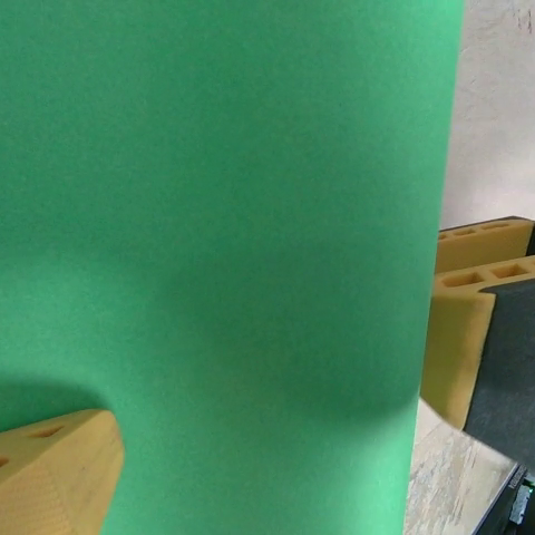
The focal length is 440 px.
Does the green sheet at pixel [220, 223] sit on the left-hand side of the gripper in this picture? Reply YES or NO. YES
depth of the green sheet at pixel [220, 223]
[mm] 98 millimeters
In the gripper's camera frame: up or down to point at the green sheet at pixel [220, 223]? up
